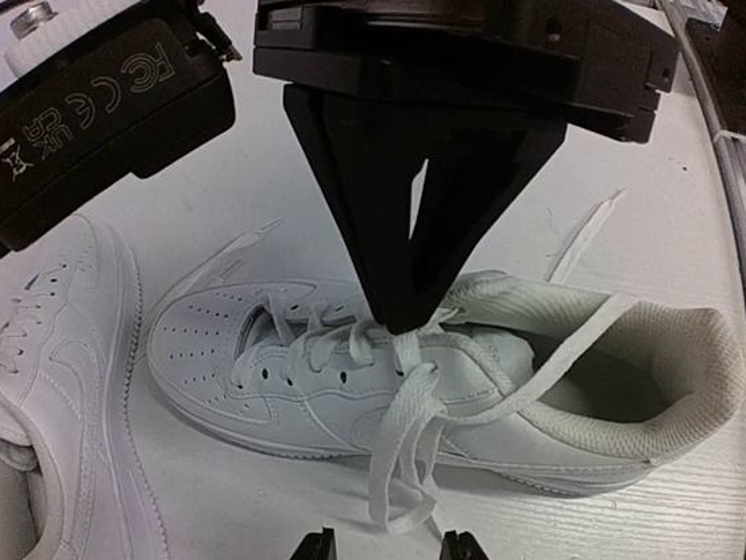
> How far is the fingertip position from the shoe seen at (x=283, y=367) (inches)? Tell me briefly.
Around 4.0 inches to the shoe seen at (x=283, y=367).
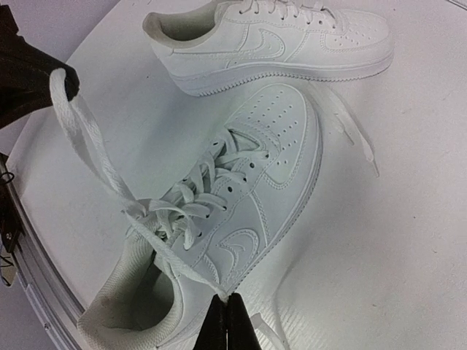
> How far is the fingertip position from the shoe seen at (x=222, y=45) (inches)? Tell me briefly.
Around 8.8 inches to the shoe seen at (x=222, y=45).
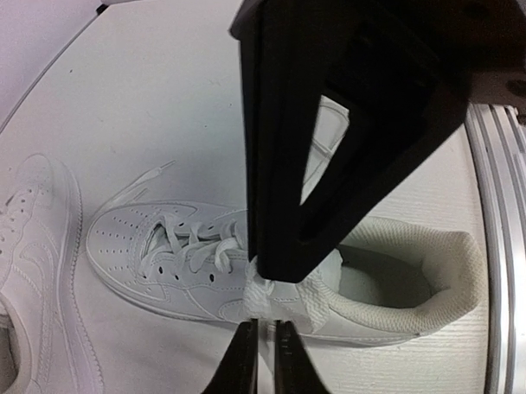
> How far is the fingertip position from the shoe seen at (x=408, y=279) (inches)? Tell me briefly.
Around 6.4 inches to the shoe seen at (x=408, y=279).
